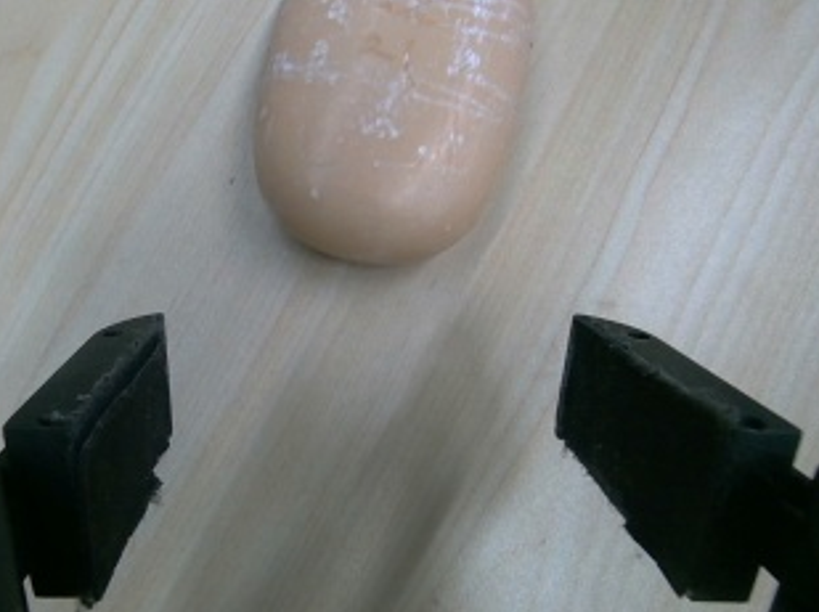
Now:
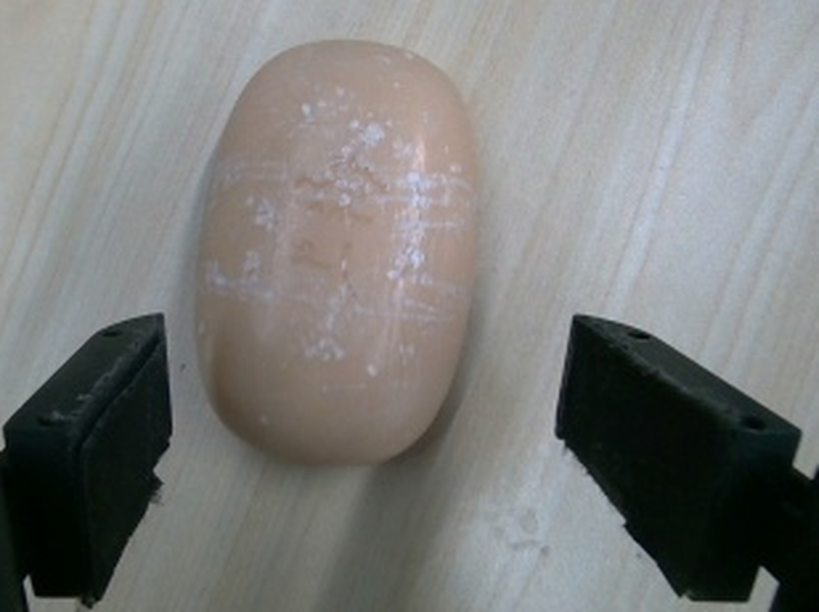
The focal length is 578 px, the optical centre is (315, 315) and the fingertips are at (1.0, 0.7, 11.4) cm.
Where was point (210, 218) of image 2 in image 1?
[283, 19]
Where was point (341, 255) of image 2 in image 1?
[405, 49]
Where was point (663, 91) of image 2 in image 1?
out of view
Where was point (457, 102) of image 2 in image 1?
out of view
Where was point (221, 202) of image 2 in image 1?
[296, 2]
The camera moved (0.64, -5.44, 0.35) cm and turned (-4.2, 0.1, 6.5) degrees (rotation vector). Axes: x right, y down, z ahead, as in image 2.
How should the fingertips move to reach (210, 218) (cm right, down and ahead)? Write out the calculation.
In image 1: (283, 19)
Lens distortion: small
Without the rotation = (283, 19) rotated by (4.2, -0.1, -6.5) degrees = (243, -31)
Parallax in y = -31 - 218 = -249 px
Pixels from centre = -31 - 315 = -346 px
Depth = (focal length × move down - pixels from centre × move ahead) / parallax = (578 × (-5.44) - (-346) × 0.35) / (-249) = (-3144.32 - (-121.1)) / (-249) = -3023.22 / (-249) = 12.1 cm
Right of the camera = (x - centre x) × depth / focal length = (210 - 315) × 12.1 / 578 = -2.2 cm
Down from the camera = (y - centre y) × depth / focal length = (218 - 315) × 12.1 / 578 = -2.0 cm
Offset = (right, down, depth) - fingertips = (-2.2, -2.0, 12.1) - (1.0, 0.7, 11.4) = (-3.2, -2.7, 0.7) cm
Between the fingers? no
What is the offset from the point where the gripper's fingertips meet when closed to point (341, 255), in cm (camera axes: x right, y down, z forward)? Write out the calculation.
In image 1: (405, 49)
Lens distortion: small
Without the rotation = (405, 49) rotated by (4.2, -0.1, -6.5) degrees = (373, -13)
Parallax in y = -13 - 255 = -268 px
Pixels from centre = -13 - 315 = -328 px
Depth = (focal length × move down - pixels from centre × move ahead) / parallax = (578 × (-5.44) - (-328) × 0.35) / (-268) = (-3144.32 - (-114.8)) / (-268) = -3029.52 / (-268) = 11.3 cm
Right of the camera = (x - centre x) × depth / focal length = (341 - 315) × 11.3 / 578 = 0.5 cm
Down from the camera = (y - centre y) × depth / focal length = (255 - 315) × 11.3 / 578 = -1.2 cm
Offset = (right, down, depth) - fingertips = (0.5, -1.2, 11.3) - (1.0, 0.7, 11.4) = (-0.5, -1.9, -0.1) cm
Between the fingers? no
